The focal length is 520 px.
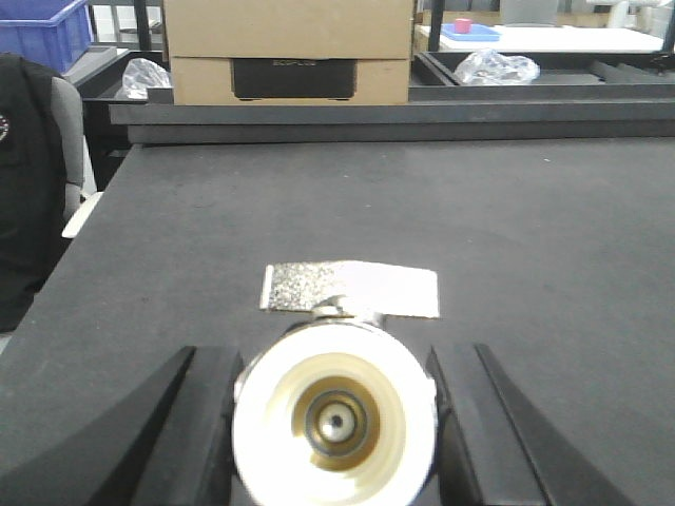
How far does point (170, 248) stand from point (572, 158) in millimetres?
757

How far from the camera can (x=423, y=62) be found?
166.6cm

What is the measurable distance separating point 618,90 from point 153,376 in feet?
4.607

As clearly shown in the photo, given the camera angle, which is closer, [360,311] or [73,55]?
[360,311]

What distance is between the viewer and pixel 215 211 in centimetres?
78.9

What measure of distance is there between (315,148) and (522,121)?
1.371ft

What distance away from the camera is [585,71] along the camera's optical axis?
6.351ft

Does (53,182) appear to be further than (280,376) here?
Yes

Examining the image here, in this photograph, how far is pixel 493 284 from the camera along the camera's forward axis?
0.650m

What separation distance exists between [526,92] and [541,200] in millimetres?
482

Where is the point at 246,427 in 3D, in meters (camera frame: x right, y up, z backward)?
(-0.014, -0.036, -0.096)

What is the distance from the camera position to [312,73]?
0.969 metres

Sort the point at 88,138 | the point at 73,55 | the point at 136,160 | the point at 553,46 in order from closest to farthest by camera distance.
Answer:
1. the point at 136,160
2. the point at 88,138
3. the point at 73,55
4. the point at 553,46

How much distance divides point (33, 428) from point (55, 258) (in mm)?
731

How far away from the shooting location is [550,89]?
48.88 inches

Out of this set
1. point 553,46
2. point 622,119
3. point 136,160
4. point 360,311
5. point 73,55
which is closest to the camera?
point 360,311

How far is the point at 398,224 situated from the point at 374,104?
0.334 metres

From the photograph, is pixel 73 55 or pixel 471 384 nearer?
pixel 471 384

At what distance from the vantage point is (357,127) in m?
1.012

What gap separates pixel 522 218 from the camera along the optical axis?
79.5cm

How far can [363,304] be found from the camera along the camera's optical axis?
149 millimetres

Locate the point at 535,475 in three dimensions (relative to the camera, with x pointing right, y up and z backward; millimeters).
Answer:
(29, -34, -72)

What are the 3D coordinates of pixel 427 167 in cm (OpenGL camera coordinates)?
(18.7, 11.5, -95.1)
